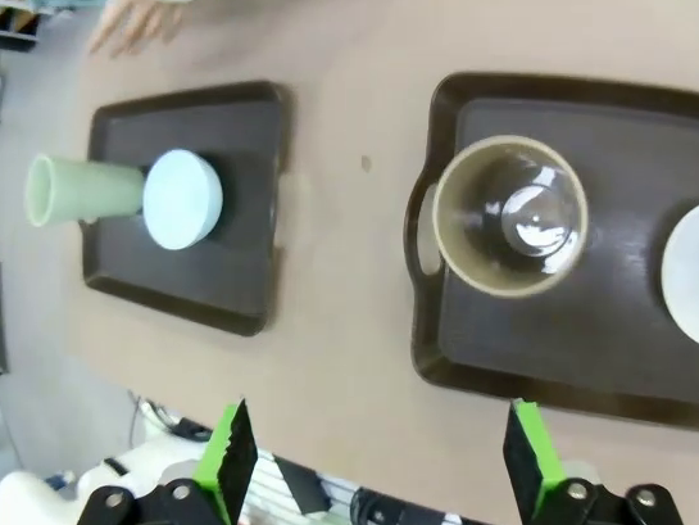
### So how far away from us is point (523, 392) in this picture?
~400mm

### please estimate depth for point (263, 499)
~765mm

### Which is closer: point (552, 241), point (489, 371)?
point (552, 241)

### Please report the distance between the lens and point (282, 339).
~559mm

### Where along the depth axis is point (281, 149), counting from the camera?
~529mm

